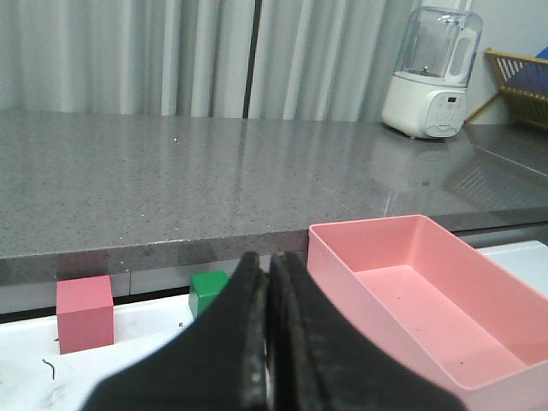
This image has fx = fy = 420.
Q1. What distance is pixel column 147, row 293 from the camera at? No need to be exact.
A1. 0.60 meters

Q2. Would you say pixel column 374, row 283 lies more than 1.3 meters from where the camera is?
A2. nope

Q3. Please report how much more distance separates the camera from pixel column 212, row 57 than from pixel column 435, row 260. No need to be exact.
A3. 0.39 meters

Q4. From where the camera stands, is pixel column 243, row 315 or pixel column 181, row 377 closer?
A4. pixel column 181, row 377

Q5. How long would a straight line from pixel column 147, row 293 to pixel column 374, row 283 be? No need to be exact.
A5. 0.37 meters

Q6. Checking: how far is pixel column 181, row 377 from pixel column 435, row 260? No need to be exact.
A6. 0.73 meters

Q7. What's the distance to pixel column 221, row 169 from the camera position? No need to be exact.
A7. 0.83 meters

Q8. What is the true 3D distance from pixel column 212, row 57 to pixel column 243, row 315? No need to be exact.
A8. 1.11 meters

